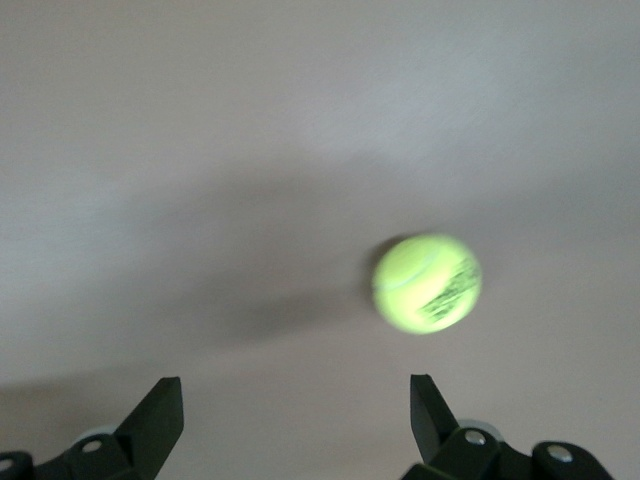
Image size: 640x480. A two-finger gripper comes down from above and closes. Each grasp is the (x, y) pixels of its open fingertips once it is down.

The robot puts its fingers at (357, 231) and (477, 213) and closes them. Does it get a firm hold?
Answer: No

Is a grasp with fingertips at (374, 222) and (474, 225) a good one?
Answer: No

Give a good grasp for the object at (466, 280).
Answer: [[370, 314], [475, 245]]

